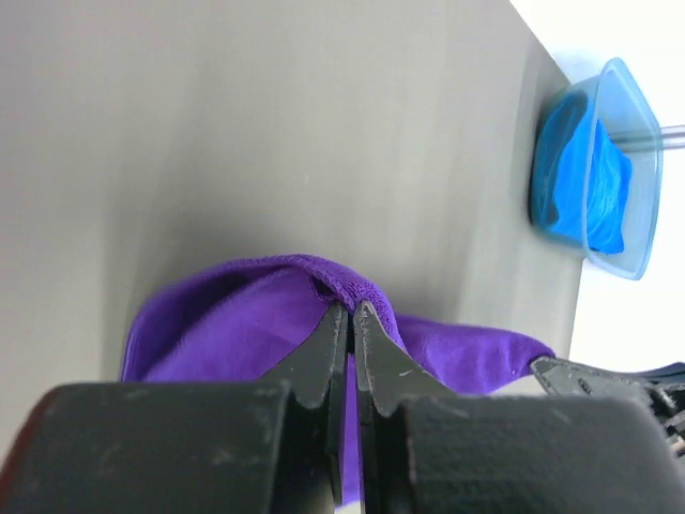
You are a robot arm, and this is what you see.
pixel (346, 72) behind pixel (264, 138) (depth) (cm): 4.1
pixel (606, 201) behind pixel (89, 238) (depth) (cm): 41.9
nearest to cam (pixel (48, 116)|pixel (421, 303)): pixel (48, 116)
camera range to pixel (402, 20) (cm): 33.4
